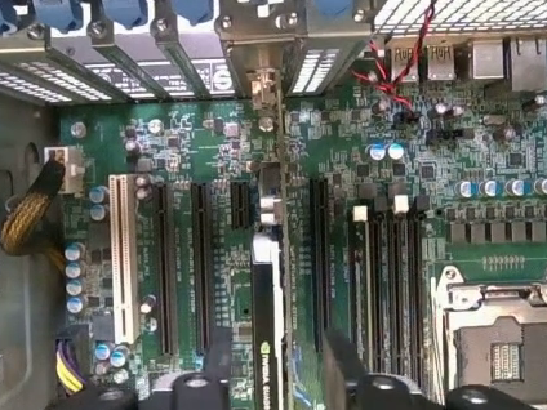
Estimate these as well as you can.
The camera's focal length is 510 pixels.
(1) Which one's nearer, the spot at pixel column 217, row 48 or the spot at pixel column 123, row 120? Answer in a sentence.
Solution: That's the spot at pixel column 217, row 48.
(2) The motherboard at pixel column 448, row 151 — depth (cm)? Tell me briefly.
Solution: About 26.7 cm from the camera.
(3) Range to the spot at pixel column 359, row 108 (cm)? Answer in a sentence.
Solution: It's roughly 26.5 cm from the lens.
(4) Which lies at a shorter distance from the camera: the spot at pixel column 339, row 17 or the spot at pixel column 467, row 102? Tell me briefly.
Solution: The spot at pixel column 339, row 17, it seems.
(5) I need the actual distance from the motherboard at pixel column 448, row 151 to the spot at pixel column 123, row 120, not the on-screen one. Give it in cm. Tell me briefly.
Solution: Best guess: 17.0 cm.
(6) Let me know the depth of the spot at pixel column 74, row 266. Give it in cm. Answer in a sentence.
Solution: It's about 25.7 cm away.
